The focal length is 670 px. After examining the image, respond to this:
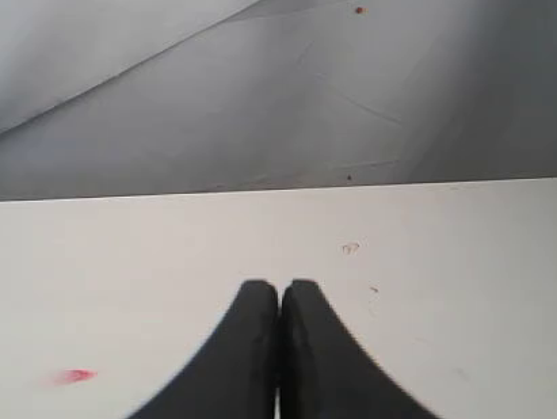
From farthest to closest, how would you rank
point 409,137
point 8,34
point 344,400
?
point 409,137
point 8,34
point 344,400

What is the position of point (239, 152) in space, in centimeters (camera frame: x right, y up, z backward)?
(-5.6, 8.2, -95.2)

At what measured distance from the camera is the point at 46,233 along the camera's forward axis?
64.7cm

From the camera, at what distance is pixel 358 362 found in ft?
0.288

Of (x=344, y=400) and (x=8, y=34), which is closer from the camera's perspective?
(x=344, y=400)

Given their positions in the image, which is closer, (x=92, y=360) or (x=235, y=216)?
(x=92, y=360)

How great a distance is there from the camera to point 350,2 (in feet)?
2.799

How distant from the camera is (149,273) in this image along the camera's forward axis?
1.876 feet

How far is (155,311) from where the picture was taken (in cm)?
52.3

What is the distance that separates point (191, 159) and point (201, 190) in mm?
53

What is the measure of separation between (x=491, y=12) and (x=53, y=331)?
26.25 inches

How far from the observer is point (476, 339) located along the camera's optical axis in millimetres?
473

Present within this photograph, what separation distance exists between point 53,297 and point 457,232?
13.88 inches

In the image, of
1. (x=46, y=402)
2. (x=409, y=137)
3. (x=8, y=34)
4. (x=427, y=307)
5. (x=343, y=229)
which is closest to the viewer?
(x=46, y=402)

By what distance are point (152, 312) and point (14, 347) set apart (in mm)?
101

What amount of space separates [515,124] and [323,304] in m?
0.905

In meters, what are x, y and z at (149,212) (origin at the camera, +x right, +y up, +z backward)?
(-0.131, -0.003, -0.677)

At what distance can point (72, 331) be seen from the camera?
50.6 centimetres

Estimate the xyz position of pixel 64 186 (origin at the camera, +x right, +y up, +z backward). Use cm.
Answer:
(-31.0, 3.4, -96.5)

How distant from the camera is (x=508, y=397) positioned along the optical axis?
42.1 cm

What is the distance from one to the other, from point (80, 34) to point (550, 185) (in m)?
0.594

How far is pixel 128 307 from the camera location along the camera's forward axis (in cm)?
52.9

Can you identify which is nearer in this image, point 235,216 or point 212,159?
point 235,216
